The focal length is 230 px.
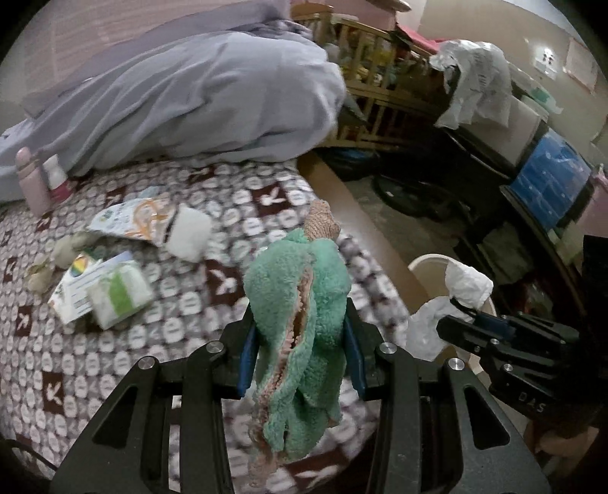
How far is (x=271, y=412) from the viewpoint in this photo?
0.251 feet

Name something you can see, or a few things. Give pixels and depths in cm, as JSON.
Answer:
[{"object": "snack wrapper", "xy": [133, 220], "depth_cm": 25.8}, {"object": "wooden crib", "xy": [376, 84], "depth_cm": 81.5}, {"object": "grey duvet", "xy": [190, 99], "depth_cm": 26.4}, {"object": "green-and-white packet", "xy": [118, 288], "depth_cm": 19.4}, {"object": "tissue", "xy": [463, 288], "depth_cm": 13.4}, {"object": "patterned bedspread", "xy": [152, 341], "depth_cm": 19.4}]

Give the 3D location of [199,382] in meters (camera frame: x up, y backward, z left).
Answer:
(-0.041, -0.059, 0.031)

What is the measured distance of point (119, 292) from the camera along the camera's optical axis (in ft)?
0.634

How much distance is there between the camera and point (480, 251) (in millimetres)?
869

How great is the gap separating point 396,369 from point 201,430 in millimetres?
62

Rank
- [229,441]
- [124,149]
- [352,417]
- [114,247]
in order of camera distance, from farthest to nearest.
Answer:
[124,149]
[114,247]
[352,417]
[229,441]

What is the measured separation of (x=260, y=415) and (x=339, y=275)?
71 mm

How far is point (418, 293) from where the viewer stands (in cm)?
27.0

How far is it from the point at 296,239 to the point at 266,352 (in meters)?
0.058

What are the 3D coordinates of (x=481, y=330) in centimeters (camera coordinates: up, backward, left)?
(-5.4, -11.3, -12.0)

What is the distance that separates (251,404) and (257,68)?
40.3cm

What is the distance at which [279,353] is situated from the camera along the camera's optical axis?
0.082 m

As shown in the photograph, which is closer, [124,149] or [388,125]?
[124,149]

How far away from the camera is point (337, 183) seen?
0.396m

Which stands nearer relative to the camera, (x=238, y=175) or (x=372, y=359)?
(x=372, y=359)

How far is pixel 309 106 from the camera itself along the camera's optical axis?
1.057 ft

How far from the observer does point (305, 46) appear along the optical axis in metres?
0.312
